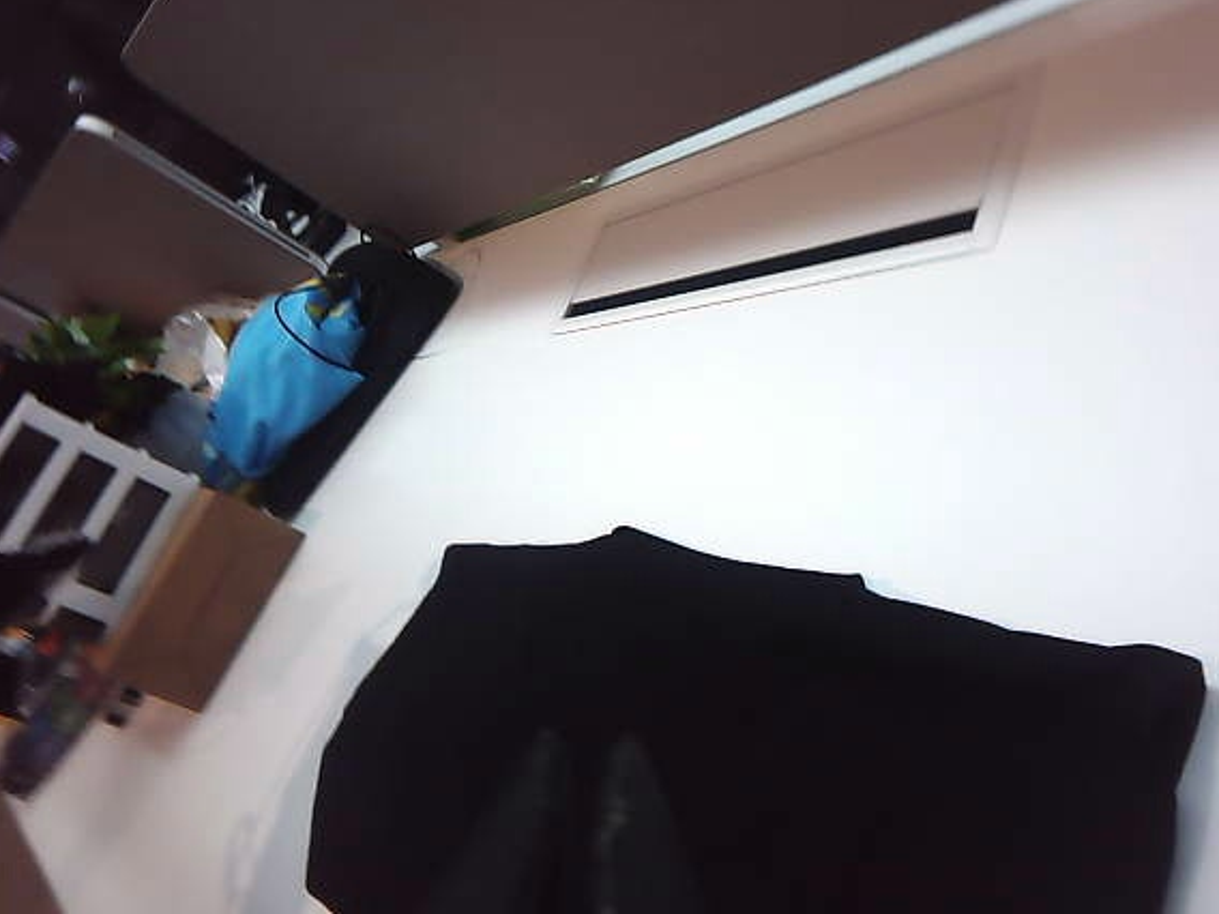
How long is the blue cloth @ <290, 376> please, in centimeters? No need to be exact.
21

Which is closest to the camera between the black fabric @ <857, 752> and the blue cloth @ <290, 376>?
black fabric

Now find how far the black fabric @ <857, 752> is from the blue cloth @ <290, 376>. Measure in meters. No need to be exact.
0.75

